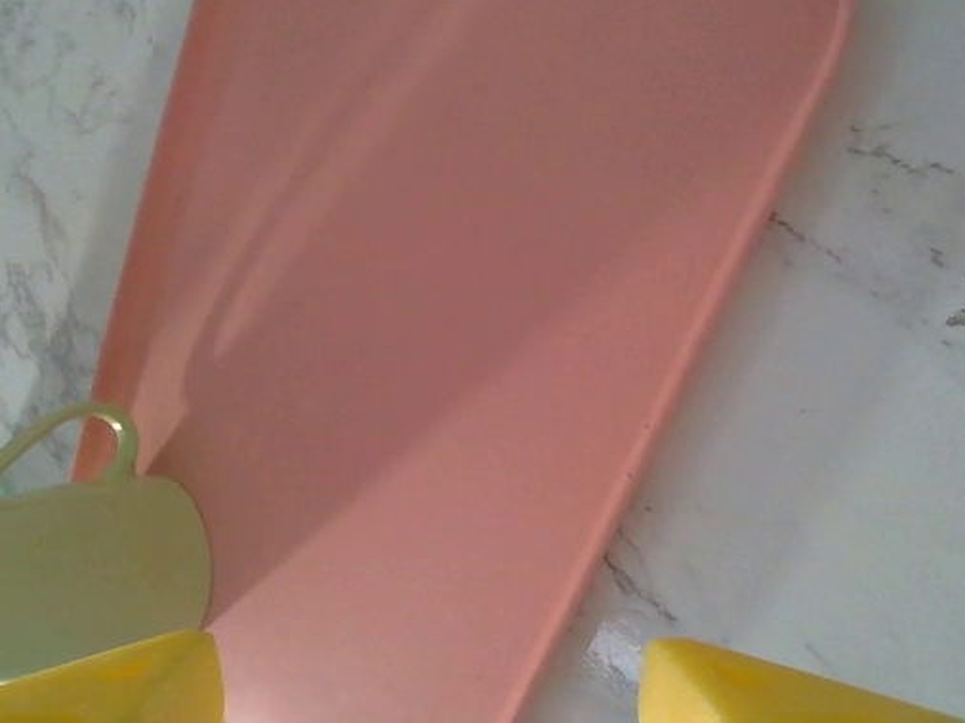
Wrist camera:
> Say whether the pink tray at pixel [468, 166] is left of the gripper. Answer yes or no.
no
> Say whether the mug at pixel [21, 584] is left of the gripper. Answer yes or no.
yes
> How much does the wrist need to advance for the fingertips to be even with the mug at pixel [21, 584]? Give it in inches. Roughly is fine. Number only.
6
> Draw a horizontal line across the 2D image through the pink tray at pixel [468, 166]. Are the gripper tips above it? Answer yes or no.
no
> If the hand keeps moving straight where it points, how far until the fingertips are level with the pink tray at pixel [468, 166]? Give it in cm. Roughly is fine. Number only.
19
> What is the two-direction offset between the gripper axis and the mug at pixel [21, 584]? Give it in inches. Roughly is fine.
left: 6, down: 4
